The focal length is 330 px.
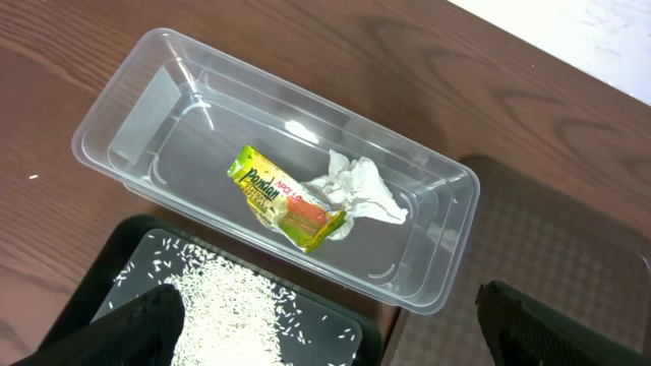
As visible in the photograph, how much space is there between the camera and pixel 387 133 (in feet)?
0.961

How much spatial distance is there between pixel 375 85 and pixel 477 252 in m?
0.237

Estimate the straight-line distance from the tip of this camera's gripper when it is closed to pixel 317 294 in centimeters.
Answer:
26.8

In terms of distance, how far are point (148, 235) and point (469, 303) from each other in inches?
13.90

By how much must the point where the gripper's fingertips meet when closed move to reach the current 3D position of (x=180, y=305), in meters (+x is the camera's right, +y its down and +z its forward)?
(-0.043, 0.003, 0.003)

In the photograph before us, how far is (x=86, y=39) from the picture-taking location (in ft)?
1.268

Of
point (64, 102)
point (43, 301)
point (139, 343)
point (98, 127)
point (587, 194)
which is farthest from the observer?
point (587, 194)

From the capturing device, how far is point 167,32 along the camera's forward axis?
0.922 feet

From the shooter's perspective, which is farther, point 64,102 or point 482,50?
point 482,50

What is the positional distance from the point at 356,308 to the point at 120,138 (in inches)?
11.12

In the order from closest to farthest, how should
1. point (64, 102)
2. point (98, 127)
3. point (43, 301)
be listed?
point (98, 127) → point (43, 301) → point (64, 102)

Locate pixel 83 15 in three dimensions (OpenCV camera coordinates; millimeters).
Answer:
(-294, -202, 393)

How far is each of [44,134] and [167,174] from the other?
13.9cm

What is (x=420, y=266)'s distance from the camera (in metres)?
0.327

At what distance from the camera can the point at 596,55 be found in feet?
1.452

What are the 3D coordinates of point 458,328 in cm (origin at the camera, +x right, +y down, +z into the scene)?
(14.2, 15.8, 35.8)

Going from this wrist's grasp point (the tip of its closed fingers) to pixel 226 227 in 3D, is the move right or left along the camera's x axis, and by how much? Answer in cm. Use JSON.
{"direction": "left", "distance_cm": 8.3}

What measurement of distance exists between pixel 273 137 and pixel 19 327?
302mm

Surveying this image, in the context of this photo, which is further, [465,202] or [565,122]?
[565,122]

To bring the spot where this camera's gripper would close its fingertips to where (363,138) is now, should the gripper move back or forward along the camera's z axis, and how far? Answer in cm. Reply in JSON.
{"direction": "forward", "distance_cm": 22.0}

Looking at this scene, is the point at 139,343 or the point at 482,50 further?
the point at 482,50

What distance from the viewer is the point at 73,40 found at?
1.259ft

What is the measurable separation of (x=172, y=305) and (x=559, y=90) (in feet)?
1.795

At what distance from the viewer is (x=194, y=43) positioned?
0.285 m

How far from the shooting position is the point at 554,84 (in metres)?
0.461

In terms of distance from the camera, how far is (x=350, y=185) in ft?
1.113

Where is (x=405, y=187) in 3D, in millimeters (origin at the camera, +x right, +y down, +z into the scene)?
(89, 4, 379)
